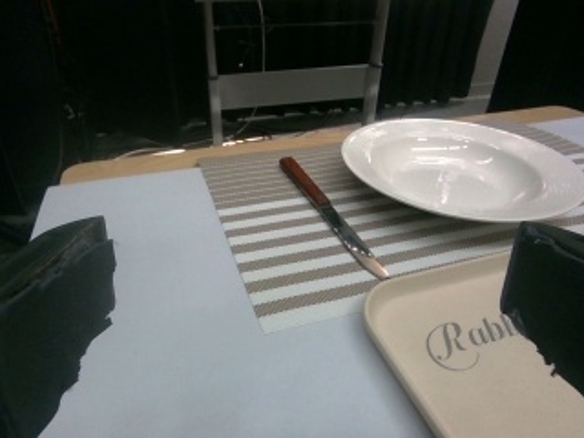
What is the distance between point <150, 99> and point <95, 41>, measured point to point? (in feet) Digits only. 1.0
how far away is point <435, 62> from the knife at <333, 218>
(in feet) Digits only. 8.2
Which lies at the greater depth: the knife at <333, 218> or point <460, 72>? point <460, 72>
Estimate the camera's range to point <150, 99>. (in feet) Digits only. 5.5
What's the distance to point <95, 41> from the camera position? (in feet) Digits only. 5.3
